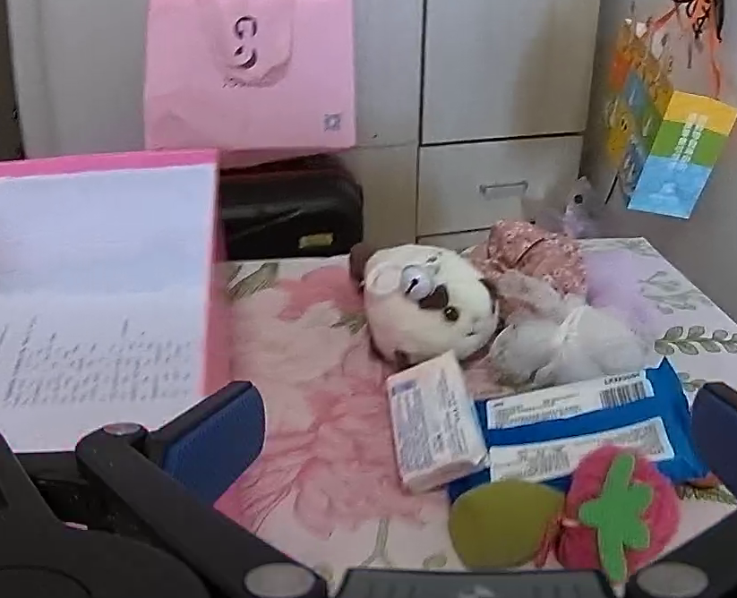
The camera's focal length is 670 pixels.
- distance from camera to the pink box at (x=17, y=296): 45cm
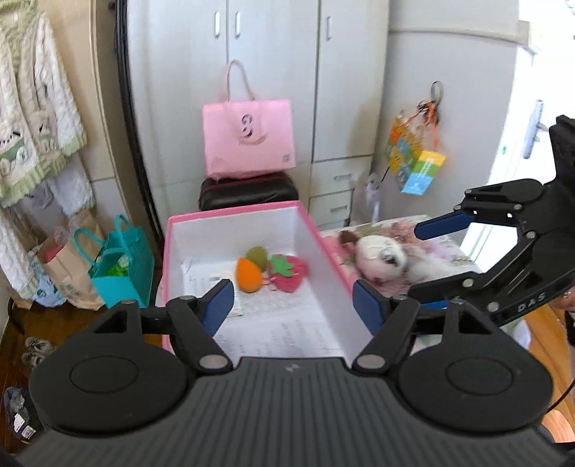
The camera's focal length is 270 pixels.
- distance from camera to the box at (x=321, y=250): 35cm
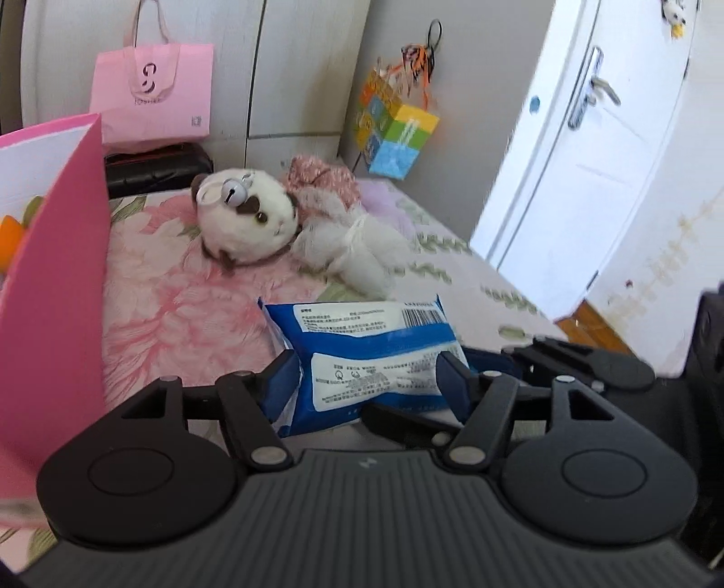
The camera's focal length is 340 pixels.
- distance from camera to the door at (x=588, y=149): 70cm
